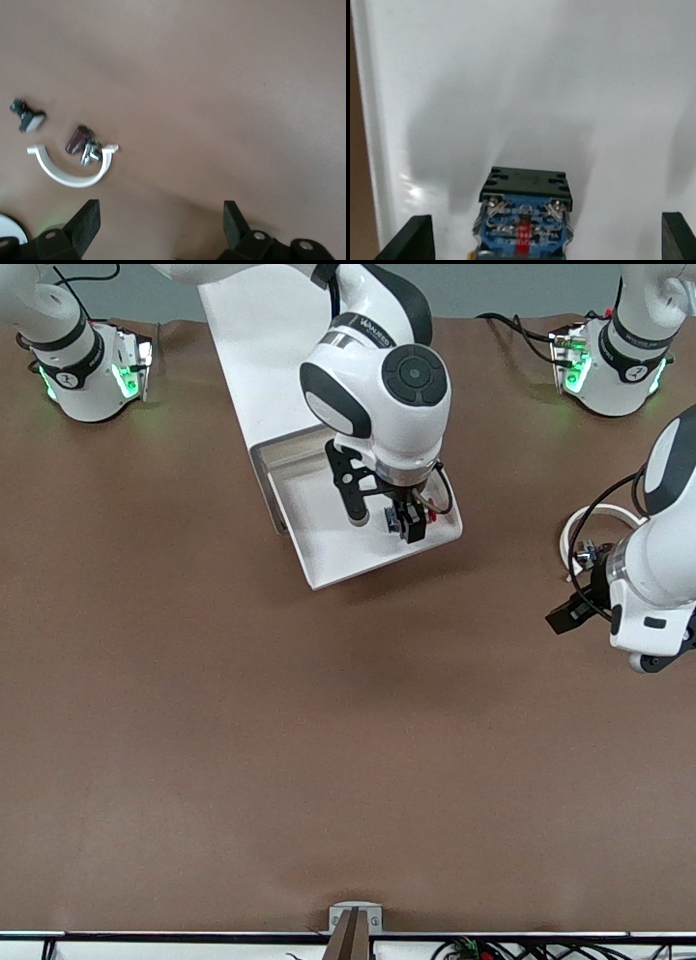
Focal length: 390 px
### How far are the tips of the gripper jaws from the button at pixel 523,227? Roughly is fine.
roughly 2 cm

